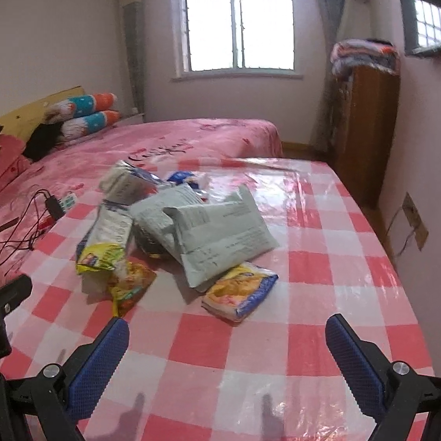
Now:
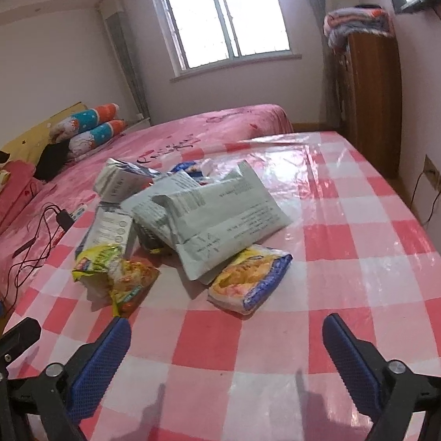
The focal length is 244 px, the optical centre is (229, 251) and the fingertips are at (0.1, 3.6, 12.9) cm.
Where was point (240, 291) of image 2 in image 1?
[233, 301]
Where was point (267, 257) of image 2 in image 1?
[256, 275]
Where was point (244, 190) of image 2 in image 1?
[242, 213]
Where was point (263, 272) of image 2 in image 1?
[253, 288]
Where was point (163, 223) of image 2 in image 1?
[168, 232]
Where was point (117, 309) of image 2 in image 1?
[117, 305]
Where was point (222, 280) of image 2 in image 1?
[217, 290]
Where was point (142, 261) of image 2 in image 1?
[141, 263]
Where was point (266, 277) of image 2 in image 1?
[255, 292]
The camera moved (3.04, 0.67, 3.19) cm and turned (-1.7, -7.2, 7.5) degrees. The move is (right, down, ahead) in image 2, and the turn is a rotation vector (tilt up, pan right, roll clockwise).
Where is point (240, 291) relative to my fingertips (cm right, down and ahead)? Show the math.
Same point in image 1: (233, 301)
Lens distortion: small
Without the rotation = (233, 301) rotated by (1.7, 7.2, -7.5) degrees = (270, 291)
Disparity in x = 270 − 240 = 30 px
Pixels from centre = 270 − 229 = 41 px
Depth = (focal length × move right − pixels from centre × move ahead) ÷ disparity = (244 × 3.04 − 41 × 3.19) ÷ 30 = (741.76 − 130.79) ÷ 30 = 610.97 ÷ 30 = 20.4 cm
Right of the camera = (x − centre x) × depth ÷ focal length = (240 − 229) × 20.4 ÷ 244 = 0.9 cm
Down from the camera = (y − centre y) × depth ÷ focal length = (291 − 251) × 20.4 ÷ 244 = 3.3 cm
Offset = (right, down, depth) − fingertips = (0.9, 3.3, 20.4) − (0.1, 3.6, 12.9) = (0.8, -0.3, 7.5) cm
Between the fingers? no
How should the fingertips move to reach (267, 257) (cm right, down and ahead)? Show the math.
Same point in image 1: (256, 275)
Lens distortion: small
Without the rotation = (256, 275) rotated by (1.7, 7.2, -7.5) degrees = (290, 262)
Disparity in x = 290 − 267 = 23 px
Pixels from centre = 290 − 229 = 61 px
Depth = (focal length × move right − pixels from centre × move ahead) ÷ disparity = (244 × 3.04 − 61 × 3.19) ÷ 23 = (741.76 − 194.59) ÷ 23 = 547.17 ÷ 23 = 23.8 cm
Right of the camera = (x − centre x) × depth ÷ focal length = (267 − 229) × 23.8 ÷ 244 = 3.7 cm
Down from the camera = (y − centre y) × depth ÷ focal length = (257 − 251) × 23.8 ÷ 244 = 0.6 cm
Offset = (right, down, depth) − fingertips = (3.7, 0.6, 23.8) − (0.1, 3.6, 12.9) = (3.6, -3.0, 10.9) cm
Between the fingers? no
